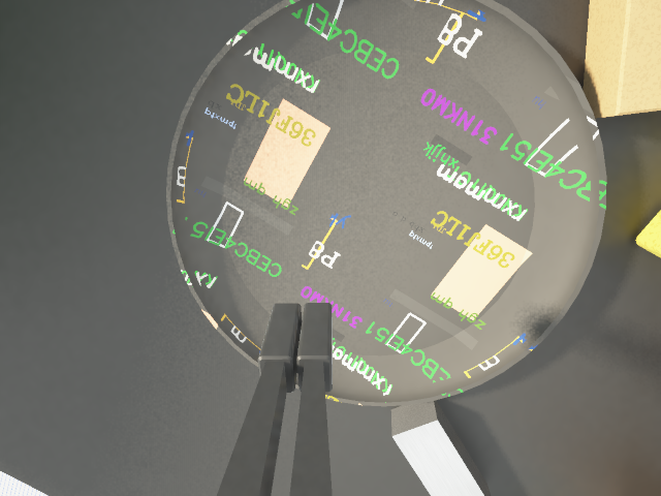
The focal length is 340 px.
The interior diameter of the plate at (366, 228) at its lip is 17.5 cm.
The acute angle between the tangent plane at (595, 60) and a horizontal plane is 90 deg.
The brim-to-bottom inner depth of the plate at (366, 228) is 1.4 cm.
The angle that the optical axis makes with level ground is 71 deg.
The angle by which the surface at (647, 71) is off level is 0 deg.
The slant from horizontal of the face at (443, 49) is 23 deg.
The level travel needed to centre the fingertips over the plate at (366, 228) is 1.8 cm.
